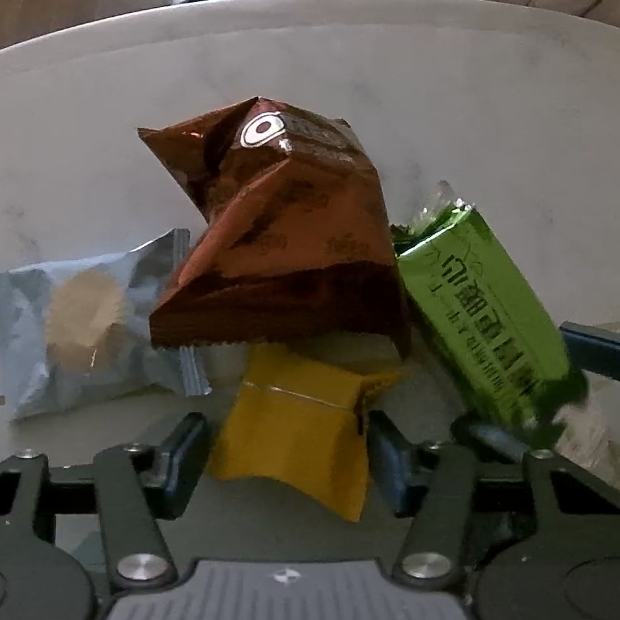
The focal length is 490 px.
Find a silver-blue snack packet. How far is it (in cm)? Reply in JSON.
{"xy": [72, 330], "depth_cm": 15.6}
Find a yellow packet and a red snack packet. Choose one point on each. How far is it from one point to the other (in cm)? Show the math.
Yellow packet: pixel (292, 424), depth ≈ 14.0 cm
Red snack packet: pixel (292, 258), depth ≈ 12.8 cm
Gap across the image ≈ 4.7 cm
Depth gap = 14.0 − 12.8 = 1.2 cm
Total distance = √(gap across the image² + depth gap²) = √(4.7² + 1.2²) = 4.9 cm
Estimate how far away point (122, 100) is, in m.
0.194
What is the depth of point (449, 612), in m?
0.051
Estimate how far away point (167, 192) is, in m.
0.184
